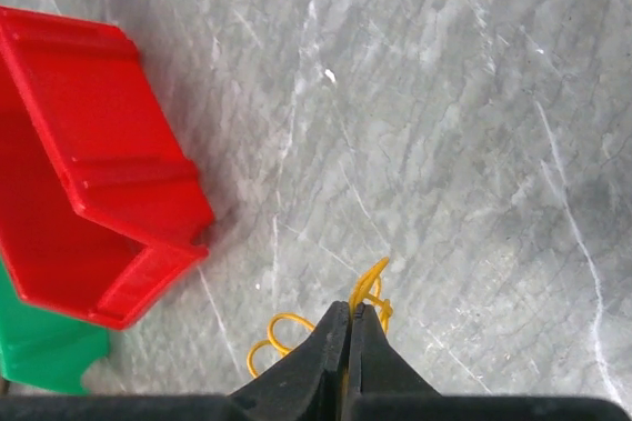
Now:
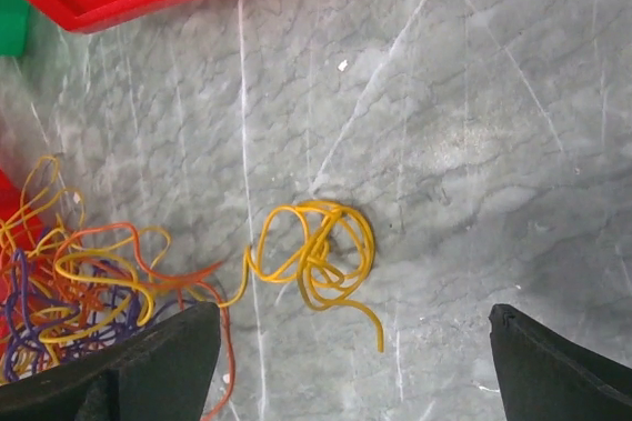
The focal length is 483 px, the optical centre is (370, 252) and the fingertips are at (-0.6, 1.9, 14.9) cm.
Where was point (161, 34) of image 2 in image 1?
[172, 309]
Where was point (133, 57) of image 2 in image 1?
[163, 328]
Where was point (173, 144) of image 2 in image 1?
[198, 371]
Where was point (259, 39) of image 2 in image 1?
[216, 290]
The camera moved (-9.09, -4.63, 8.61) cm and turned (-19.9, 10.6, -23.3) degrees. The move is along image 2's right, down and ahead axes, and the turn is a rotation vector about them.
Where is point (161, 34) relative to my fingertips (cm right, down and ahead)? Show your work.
Match in image 1: (172, 309)
Lens distortion: small
Without the rotation = (172, 309) rotated by (19.9, -10.6, 23.3) degrees = (74, 22)
Disparity in x = 74 - 161 = -87 px
Pixels from centre = 74 - 370 = -296 px
Depth = (focal length * move right - pixels from centre * move ahead) / disparity = (483 * (-9.09) - (-296) * 8.61) / (-87) = (-4390.47 - (-2548.56)) / (-87) = -1841.91 / (-87) = 21.2 cm
Right of the camera = (x - centre x) * depth / focal length = (161 - 370) * 21.2 / 483 = -9.2 cm
Down from the camera = (y - centre y) * depth / focal length = (34 - 252) * 21.2 / 483 = -9.6 cm
From the fingertips = (right, down, depth) - fingertips = (-9.2, -9.6, 21.2) - (-0.6, 1.9, 14.9) = (-8.6, -11.5, 6.3) cm
Between the fingers? no
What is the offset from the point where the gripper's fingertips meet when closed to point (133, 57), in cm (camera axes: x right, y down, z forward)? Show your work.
Match in image 1: (163, 328)
Lens distortion: small
Without the rotation = (163, 328) rotated by (19.9, -10.6, 23.3) degrees = (58, 39)
Disparity in x = 58 - 133 = -75 px
Pixels from centre = 58 - 370 = -312 px
Depth = (focal length * move right - pixels from centre * move ahead) / disparity = (483 * (-9.09) - (-312) * 8.61) / (-75) = (-4390.47 - (-2686.32)) / (-75) = -1704.15 / (-75) = 22.7 cm
Right of the camera ~ -11.3 cm
Down from the camera ~ -9.3 cm
From the fingertips = (right, down, depth) - fingertips = (-11.3, -9.3, 22.7) - (-0.6, 1.9, 14.9) = (-10.7, -11.2, 7.8) cm
Between the fingers? no
